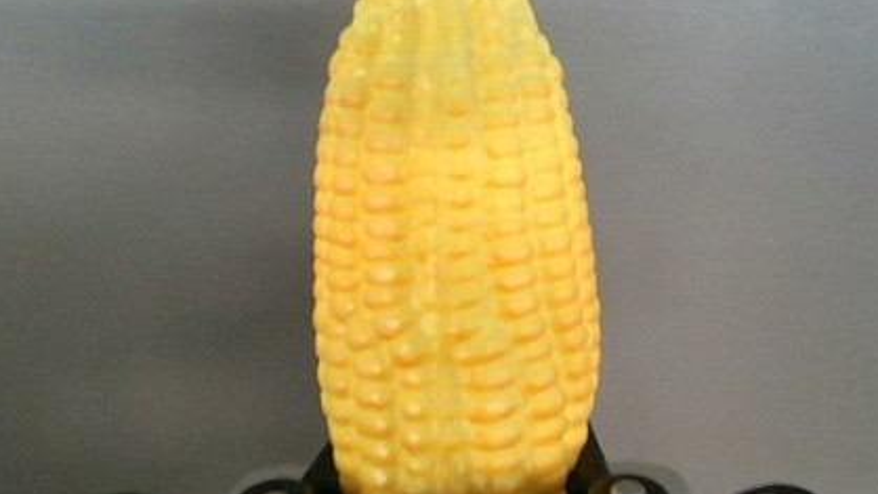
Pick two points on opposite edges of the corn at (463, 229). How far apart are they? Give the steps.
Physical size ≈ 4.1 cm
Edges: (316, 229), (589, 229)
Size in pixels = 589 - 316 = 273 px
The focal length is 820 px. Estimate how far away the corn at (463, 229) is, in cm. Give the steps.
Depth = focal length · physical size / size in pixels = 820 · 4.1 / 273 = 12.3 cm
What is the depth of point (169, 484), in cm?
31.9
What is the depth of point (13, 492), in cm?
32.1
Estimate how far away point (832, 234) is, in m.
0.291
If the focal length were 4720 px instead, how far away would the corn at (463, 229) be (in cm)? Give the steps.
Depth = focal length · physical size / size in pixels = 4720 · 4.1 / 273 = 70.9 cm
